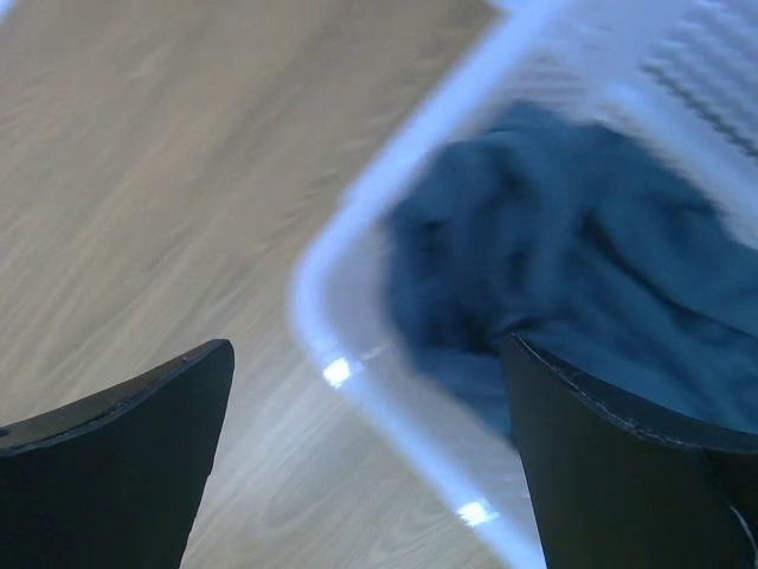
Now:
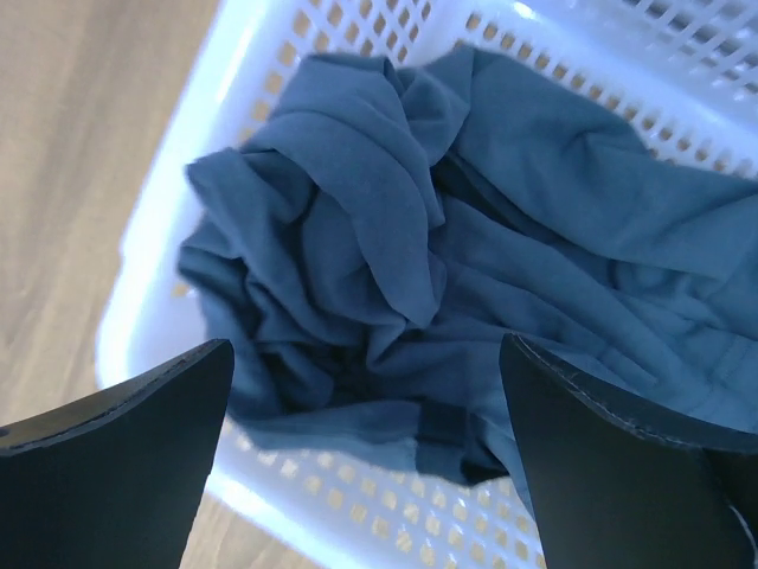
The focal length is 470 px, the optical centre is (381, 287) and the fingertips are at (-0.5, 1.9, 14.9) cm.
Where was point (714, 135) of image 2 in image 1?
out of view
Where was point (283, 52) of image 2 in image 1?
[507, 91]
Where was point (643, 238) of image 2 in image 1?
[714, 299]
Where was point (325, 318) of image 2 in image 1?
[476, 287]
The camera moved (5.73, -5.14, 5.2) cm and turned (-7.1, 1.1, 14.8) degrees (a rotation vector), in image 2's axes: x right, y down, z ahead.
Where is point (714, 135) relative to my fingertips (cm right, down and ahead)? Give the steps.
Match in image 1: out of view, so can't triangulate
Depth ≈ 21.5 cm
Right of the camera ≈ 15.5 cm
Down from the camera ≈ -7.1 cm
From the fingertips = (right, down, depth) - fingertips = (15.5, -7.1, 21.5) - (-0.5, 1.9, 14.9) = (16.0, -9.0, 6.6) cm
Between the fingers? no
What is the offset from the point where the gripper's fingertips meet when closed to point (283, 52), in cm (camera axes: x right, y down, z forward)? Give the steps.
Match in image 1: (507, 91)
Lens distortion: small
With the camera's turn undone = (507, 91) rotated by (7.1, -1.1, -14.8) degrees = (440, -7)
Parallax in x = 440 - 283 = 157 px
Pixels from centre = 440 - 381 = 59 px
Depth = (focal length * move right - pixels from centre * move ahead) / parallax = (470 * 5.73 - 59 * 5.2) / 157 = (2693.1 - 306.8) / 157 = 2386.3 / 157 = 15.2 cm
Right of the camera = (x - centre x) * depth / focal length = (283 - 381) * 15.2 / 470 = -3.2 cm
Down from the camera = (y - centre y) * depth / focal length = (52 - 287) * 15.2 / 470 = -7.6 cm
From the fingertips = (right, down, depth) - fingertips = (-3.2, -7.6, 15.2) - (-0.5, 1.9, 14.9) = (-2.7, -9.5, 0.3) cm
Between the fingers? no
